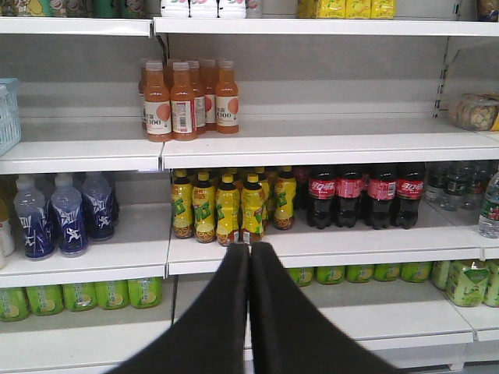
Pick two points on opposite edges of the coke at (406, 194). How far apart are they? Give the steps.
Real size ≈ 7.3 cm
Endpoints: (396, 193), (421, 197)
Size in the image = √((421 - 396)² + (197 - 193)²) = 25 px
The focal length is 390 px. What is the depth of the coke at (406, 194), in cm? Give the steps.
Depth = focal length × real size / size in the image = 390 × 7.3 / 25 = 113.9 cm
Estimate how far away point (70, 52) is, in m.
1.114
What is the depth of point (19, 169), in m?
0.858
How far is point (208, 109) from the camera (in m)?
1.098
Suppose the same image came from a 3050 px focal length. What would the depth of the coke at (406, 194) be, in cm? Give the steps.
Depth = focal length × real size / size in the image = 3050 × 7.3 / 25 = 890.6 cm
